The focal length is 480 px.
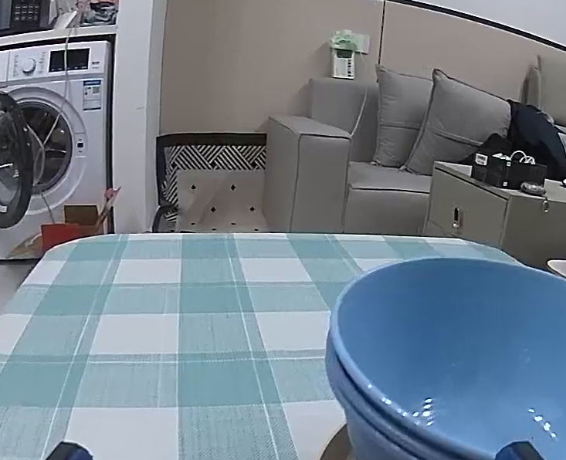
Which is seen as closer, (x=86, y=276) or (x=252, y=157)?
(x=86, y=276)

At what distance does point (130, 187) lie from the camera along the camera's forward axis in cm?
175.6

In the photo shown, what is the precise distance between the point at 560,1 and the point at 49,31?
8.799ft

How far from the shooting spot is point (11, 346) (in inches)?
14.23

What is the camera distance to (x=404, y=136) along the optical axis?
204.3cm

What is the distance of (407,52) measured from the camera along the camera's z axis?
2.268 m

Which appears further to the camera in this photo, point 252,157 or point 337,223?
point 252,157

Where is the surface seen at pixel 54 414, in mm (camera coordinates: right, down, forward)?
(-162, 123, 286)

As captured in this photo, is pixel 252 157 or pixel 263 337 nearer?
pixel 263 337

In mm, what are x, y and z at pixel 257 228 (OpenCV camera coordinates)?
(-118, -6, 2212)

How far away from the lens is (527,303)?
0.810 feet

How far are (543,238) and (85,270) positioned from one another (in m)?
1.048

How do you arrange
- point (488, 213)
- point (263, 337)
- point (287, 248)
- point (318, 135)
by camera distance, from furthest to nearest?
point (318, 135) > point (488, 213) > point (287, 248) > point (263, 337)

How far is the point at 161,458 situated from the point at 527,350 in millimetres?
230

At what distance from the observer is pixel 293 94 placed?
7.422 feet

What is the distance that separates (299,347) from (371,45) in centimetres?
214.7

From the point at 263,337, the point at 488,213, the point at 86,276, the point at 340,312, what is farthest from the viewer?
the point at 488,213

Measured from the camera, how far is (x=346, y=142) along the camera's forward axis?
61.79 inches

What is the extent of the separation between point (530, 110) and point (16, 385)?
216.8 centimetres

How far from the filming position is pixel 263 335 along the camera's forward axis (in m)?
0.421

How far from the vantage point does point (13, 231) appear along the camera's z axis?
1.635 m

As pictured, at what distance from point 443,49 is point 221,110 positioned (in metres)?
1.191

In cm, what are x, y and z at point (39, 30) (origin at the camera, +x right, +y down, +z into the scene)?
(-96.5, -84.1, 161.4)
